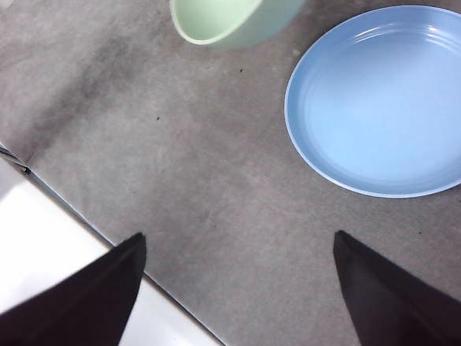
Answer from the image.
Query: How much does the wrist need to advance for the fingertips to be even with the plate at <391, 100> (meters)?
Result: Around 0.244 meters to go.
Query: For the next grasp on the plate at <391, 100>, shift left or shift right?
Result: For the plate at <391, 100>, it's right.
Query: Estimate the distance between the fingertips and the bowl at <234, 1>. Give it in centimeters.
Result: Roughly 31.2 centimeters.
